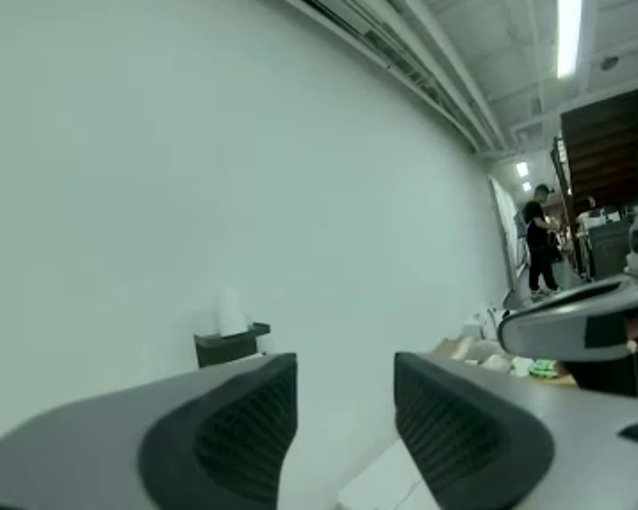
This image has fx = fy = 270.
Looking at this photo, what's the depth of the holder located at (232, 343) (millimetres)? 608 millimetres
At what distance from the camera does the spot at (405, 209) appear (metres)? 1.432 metres
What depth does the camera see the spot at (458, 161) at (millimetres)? 2524 millimetres
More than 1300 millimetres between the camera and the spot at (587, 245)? Yes
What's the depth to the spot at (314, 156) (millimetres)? 976 millimetres
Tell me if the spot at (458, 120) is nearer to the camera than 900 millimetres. No
